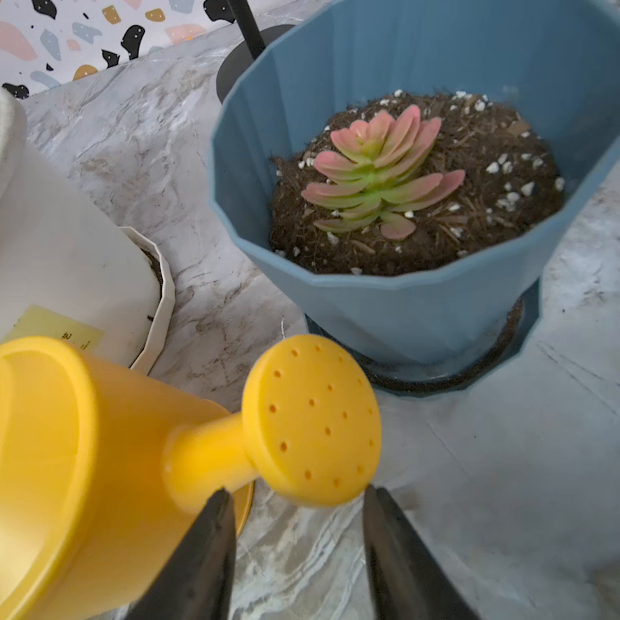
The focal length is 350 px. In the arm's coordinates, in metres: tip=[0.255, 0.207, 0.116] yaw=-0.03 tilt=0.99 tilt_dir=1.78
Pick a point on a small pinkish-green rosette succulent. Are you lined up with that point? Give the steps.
Small pinkish-green rosette succulent: pixel (381, 177)
Where the gripper would land if lowered straight down: (303, 506)
Error right in the picture ≈ 0.031 m
Error up in the picture ≈ 0.113 m
Picture right, in the arm's axes = (cos(yaw), sin(yaw)) = (cos(-0.03), sin(-0.03)) = (1.000, -0.030)
Picture up, in the arm's axes = (-sin(yaw), cos(yaw)) = (0.030, 1.000)
Move = error right × picture right + error up × picture up = 0.031 × (1.000, -0.030) + 0.113 × (0.030, 1.000) = (0.034, 0.112) m
Target = tip + move = (0.255, 0.207) + (0.034, 0.112) = (0.289, 0.319) m
Distance to move = √(0.034² + 0.112²) = 0.117 m
Lined up (within 0.02 m)? 0.117 ≥ 0.02, so no
